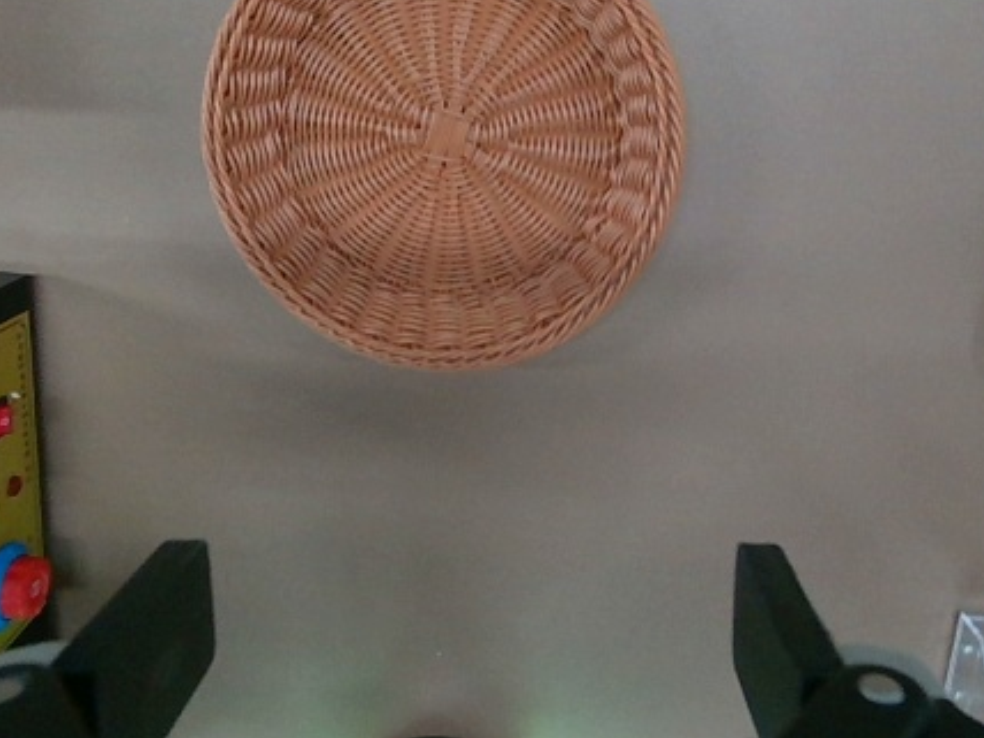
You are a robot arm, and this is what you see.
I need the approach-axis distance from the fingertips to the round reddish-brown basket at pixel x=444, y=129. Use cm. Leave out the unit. 43.5
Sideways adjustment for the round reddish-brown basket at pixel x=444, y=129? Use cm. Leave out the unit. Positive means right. -5.1
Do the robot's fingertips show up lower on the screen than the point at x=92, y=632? no
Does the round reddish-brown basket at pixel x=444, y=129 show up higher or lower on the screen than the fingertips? higher
